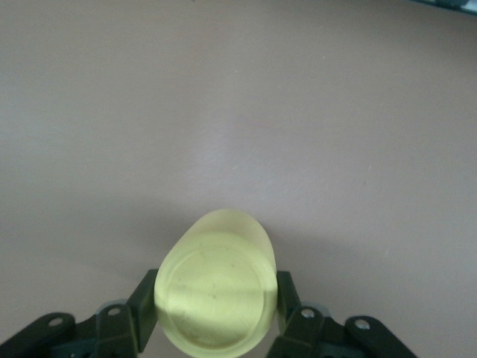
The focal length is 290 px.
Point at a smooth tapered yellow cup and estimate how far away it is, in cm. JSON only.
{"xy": [216, 286], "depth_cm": 12.5}
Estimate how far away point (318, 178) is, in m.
0.279
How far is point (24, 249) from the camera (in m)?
0.280
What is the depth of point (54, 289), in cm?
27.6
